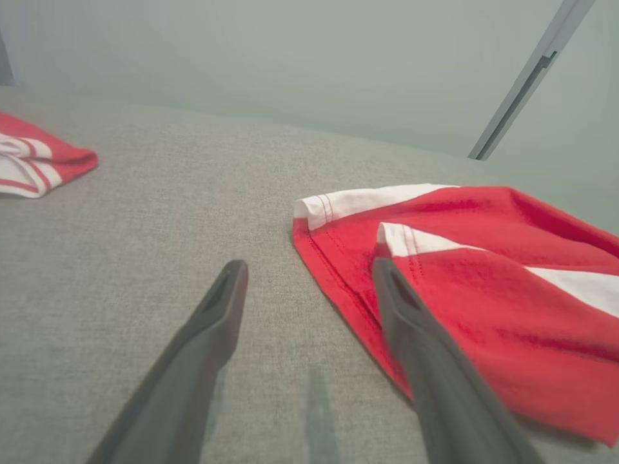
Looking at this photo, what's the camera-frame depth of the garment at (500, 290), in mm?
162 millimetres.
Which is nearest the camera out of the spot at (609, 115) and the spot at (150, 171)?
The spot at (150, 171).
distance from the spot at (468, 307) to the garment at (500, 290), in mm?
21 millimetres.
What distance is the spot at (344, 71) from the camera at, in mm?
593 millimetres.
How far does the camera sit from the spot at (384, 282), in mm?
93 millimetres.
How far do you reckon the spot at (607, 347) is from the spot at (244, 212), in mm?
214 millimetres.
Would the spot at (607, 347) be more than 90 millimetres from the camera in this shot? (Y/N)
Y.
